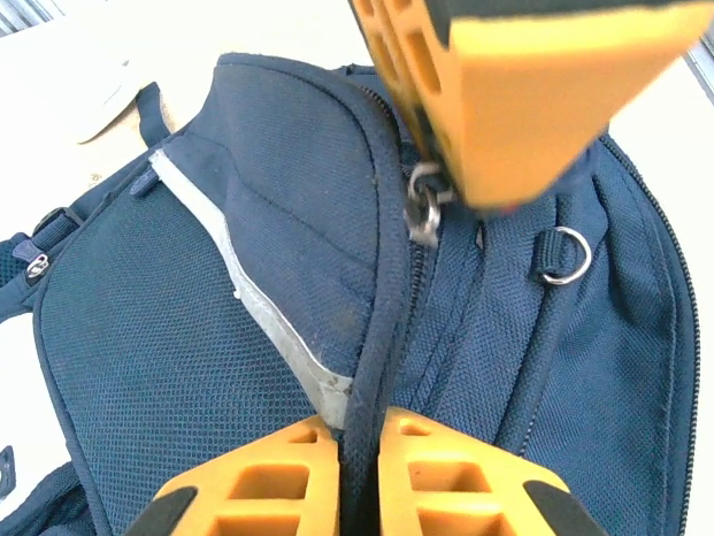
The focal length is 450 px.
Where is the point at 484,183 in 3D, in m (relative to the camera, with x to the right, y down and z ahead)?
(0.023, -0.015, 0.082)

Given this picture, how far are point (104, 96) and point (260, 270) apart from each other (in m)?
0.38

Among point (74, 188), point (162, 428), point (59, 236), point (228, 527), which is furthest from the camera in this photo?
point (74, 188)

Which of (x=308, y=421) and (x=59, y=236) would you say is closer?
(x=308, y=421)

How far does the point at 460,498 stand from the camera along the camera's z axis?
0.06 metres

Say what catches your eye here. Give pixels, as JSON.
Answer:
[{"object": "backpack", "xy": [276, 258]}]

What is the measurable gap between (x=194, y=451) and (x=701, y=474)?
18.4 centimetres

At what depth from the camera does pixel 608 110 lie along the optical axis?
6.5cm

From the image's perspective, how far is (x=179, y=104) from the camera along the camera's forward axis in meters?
0.40

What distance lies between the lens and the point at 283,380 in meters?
0.12

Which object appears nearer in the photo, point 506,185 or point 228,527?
point 228,527

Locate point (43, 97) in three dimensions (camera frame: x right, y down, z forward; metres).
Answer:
(-0.336, -0.183, 0.475)

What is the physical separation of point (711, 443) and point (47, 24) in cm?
77.1

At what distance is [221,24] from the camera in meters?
0.45

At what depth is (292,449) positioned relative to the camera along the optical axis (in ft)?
0.24

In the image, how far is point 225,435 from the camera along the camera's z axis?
0.12m

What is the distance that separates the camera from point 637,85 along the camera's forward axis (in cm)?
6.0

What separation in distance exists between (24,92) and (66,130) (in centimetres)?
15.4
